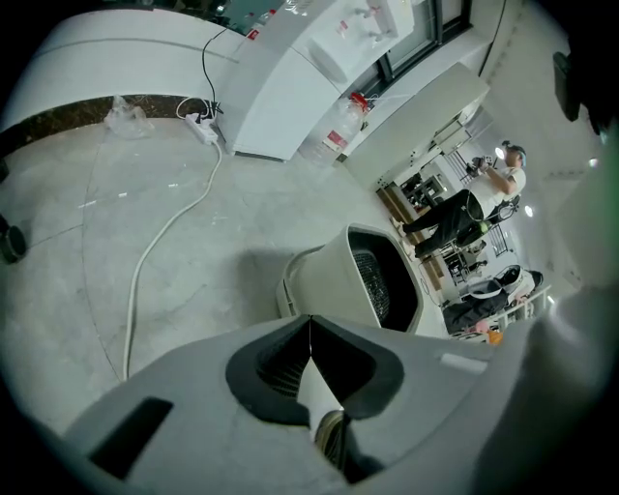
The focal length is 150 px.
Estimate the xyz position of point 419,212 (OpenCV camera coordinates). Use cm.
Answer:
(208.4, -59.7, 237.3)

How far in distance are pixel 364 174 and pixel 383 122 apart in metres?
0.610

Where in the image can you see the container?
[338,276]

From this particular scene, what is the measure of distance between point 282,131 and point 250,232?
423 mm

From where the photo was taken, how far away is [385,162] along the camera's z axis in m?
1.314

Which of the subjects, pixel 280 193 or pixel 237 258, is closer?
pixel 237 258

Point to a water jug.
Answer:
[338,127]

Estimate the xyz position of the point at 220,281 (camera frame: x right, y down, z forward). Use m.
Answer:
(-0.179, 0.077, 0.260)

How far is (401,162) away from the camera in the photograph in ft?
4.334

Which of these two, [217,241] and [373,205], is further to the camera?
[373,205]

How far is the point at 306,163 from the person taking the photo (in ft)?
2.743

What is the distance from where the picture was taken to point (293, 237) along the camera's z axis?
17.79 inches

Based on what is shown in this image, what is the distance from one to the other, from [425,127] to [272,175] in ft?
5.189

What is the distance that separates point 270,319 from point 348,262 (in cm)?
22.5

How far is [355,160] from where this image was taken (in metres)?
1.470

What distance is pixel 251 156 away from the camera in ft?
1.729

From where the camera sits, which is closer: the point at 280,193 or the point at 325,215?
the point at 280,193

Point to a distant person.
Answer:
(503, 175)

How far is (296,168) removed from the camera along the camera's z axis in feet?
2.354

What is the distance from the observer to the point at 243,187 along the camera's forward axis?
421 mm
